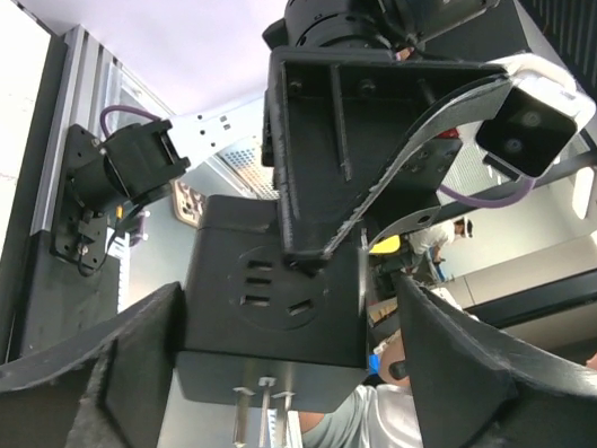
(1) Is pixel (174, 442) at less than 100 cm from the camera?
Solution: yes
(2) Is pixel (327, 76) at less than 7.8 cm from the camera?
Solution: no
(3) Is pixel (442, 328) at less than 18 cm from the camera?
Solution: yes
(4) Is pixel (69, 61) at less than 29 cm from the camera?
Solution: no
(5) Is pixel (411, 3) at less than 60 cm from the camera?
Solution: yes
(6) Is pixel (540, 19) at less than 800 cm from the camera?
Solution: yes
